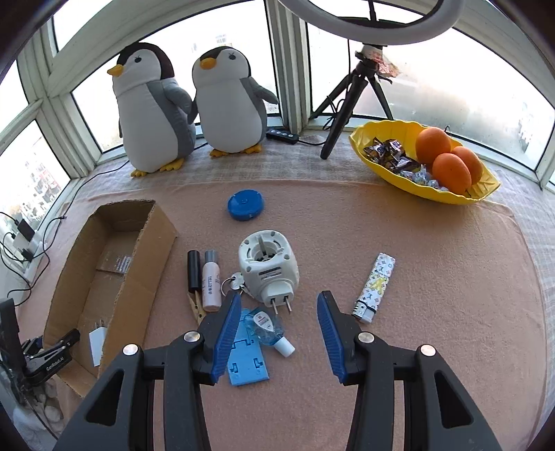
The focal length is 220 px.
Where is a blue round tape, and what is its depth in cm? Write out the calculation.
Position in the image: (245, 205)
Edges: (229, 213), (262, 196)
Size in pixels = sqrt((262 - 229)**2 + (213 - 196)**2) = 37 px
Physical size ~ 5.0 cm
Distance = focal length * physical size / size in pixels = 220 * 5.0 / 37 = 29.7 cm
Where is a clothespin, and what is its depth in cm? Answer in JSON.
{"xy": [196, 307], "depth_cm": 21.1}
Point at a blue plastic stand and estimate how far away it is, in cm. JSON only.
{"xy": [246, 364], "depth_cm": 17.6}
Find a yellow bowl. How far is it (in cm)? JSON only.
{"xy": [423, 194], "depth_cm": 23.6}
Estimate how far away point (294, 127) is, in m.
0.387
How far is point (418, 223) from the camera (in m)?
0.250
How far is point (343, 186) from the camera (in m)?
0.300
